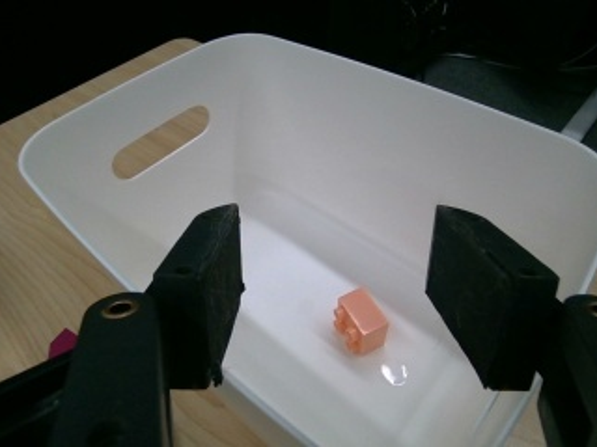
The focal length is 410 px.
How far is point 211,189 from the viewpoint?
0.34 meters

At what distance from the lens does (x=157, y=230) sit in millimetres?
318

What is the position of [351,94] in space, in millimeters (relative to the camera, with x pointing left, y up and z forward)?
(-34, 84, 261)

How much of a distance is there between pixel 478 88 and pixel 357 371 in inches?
65.31

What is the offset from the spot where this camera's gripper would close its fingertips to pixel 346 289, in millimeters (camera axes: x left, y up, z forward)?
(-26, -44, 198)

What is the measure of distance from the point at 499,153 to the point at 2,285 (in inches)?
15.32

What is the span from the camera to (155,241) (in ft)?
1.05

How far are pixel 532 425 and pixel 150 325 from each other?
0.27m

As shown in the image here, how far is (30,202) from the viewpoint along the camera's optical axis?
410 millimetres

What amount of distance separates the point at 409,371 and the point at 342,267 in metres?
0.09

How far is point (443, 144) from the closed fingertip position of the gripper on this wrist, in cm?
15.4

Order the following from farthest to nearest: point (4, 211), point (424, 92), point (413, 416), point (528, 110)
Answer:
point (528, 110)
point (4, 211)
point (413, 416)
point (424, 92)

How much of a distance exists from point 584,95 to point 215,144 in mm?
1745

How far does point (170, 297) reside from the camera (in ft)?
0.23

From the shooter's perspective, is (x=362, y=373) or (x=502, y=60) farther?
(x=502, y=60)

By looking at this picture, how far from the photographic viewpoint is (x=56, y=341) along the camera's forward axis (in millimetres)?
267

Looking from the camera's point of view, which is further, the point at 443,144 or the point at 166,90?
the point at 166,90

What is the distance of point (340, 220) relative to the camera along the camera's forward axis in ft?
1.12

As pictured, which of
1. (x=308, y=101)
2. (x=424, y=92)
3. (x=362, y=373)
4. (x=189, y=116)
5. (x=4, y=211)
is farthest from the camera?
(x=189, y=116)

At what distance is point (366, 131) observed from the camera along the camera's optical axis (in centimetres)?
27.1

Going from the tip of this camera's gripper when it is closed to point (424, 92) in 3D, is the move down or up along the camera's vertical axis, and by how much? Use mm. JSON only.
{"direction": "up", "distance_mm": 80}

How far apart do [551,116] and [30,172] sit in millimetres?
1698

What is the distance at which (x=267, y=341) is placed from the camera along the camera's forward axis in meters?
0.29

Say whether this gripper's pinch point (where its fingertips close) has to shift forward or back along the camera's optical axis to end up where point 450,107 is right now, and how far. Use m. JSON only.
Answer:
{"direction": "forward", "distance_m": 0.107}

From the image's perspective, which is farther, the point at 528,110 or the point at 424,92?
the point at 528,110

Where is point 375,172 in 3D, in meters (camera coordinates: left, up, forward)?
(-0.055, 0.036, 0.286)

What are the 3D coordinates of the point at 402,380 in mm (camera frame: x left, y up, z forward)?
(-68, -103, 263)
